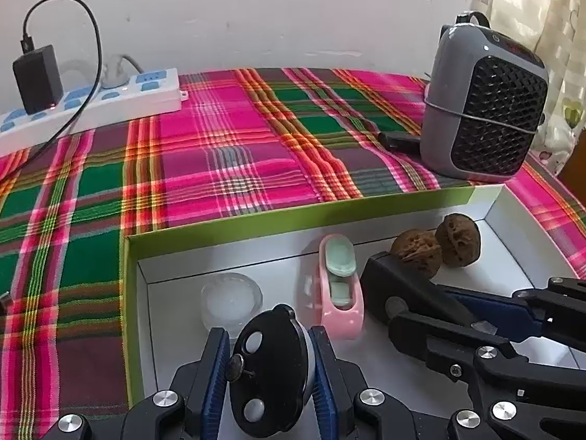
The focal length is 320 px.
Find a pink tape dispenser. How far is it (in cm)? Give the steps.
Location: (340, 292)
Endpoints: (319, 287), (359, 286)
Apparent span = √((359 − 319)² + (287 − 286)²) = 40 px
True span ≈ 1.8 cm
Depth = focal length × true span / apparent span = 320 × 1.8 / 40 = 14.4 cm
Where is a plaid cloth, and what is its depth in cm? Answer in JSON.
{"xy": [254, 141], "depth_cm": 25.0}
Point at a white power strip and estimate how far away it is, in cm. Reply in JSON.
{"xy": [149, 94], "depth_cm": 26.4}
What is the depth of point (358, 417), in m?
0.07
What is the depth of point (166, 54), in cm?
38.6
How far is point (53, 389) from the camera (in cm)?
11.4
